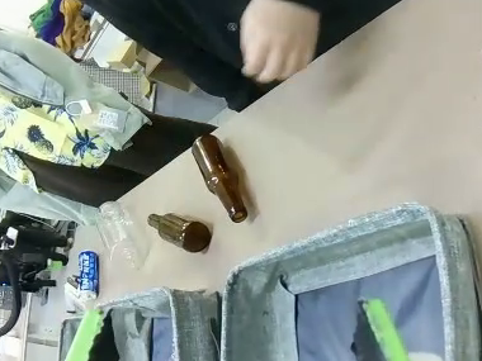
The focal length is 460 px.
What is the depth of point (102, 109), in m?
1.181
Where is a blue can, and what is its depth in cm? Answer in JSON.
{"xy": [89, 260], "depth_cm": 117.7}
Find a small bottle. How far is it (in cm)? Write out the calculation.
Position in the image: (218, 175)
Edge pixels: (207, 186), (235, 172)
Size in the image = sqrt((235 - 207)**2 + (186 - 172)**2) = 31 px
Actual size ~ 5.0 cm
Distance = focal length * actual size / size in the image = 460 * 5.0 / 31 = 74.2 cm
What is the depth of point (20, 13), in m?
4.944
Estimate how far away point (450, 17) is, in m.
0.457
